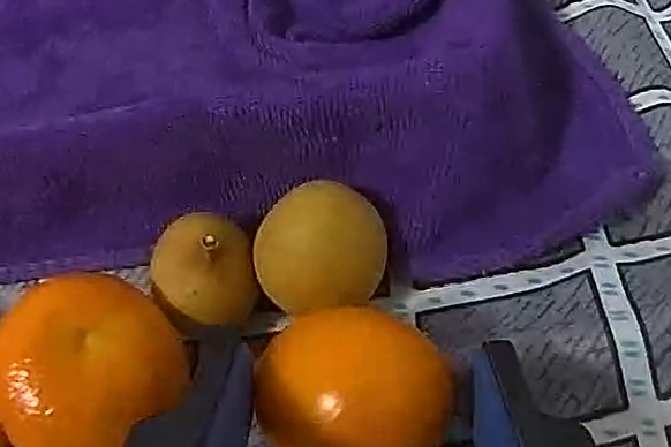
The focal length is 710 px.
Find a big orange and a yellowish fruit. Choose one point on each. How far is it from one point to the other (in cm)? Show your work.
Big orange: at (84, 354), depth: about 11.8 cm
Yellowish fruit: at (322, 245), depth: about 13.3 cm
Difference in the image plane: about 4.6 cm
Depth difference = 13.3 - 11.8 = 1.5 cm
Distance = sqrt(difference in the image plane^2 + depth difference^2) = sqrt(4.6^2 + 1.5^2) = 4.8 cm
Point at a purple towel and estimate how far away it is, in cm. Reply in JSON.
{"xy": [117, 21], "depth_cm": 21.8}
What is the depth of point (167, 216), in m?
0.151
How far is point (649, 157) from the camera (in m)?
0.147
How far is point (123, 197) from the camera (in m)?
0.148
